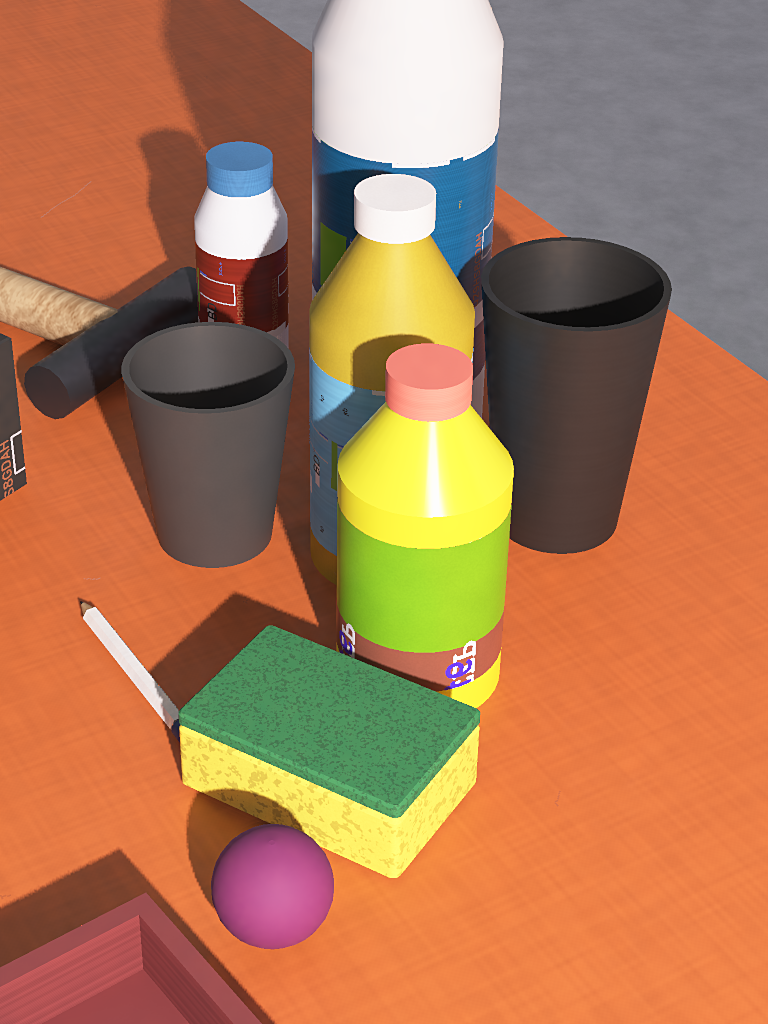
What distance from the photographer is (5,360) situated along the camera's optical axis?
0.812 metres

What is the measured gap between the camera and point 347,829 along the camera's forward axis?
26.30 inches

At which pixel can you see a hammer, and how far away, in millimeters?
[88, 333], 905 millimeters

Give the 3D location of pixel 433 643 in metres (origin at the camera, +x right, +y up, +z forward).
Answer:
(0.018, -0.047, 0.713)

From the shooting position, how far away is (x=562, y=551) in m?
0.820

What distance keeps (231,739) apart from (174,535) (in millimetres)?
147

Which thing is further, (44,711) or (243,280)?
(243,280)

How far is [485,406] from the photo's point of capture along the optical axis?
91.1 cm

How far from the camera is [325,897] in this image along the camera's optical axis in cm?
63.1

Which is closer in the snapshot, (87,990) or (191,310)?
(87,990)

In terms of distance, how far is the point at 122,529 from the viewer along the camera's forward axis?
82.9cm

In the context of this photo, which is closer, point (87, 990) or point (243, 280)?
point (87, 990)

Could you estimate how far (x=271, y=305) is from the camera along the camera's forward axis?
36.08 inches

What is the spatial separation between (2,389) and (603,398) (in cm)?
24.7

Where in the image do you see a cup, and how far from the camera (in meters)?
[570, 380], 0.761 meters

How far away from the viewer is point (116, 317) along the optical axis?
91.7cm

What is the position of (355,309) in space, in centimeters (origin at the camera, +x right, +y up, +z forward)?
(-1.0, 7.5, 73.0)

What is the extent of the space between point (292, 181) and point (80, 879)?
1.719ft

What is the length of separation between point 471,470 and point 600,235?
1.983 m
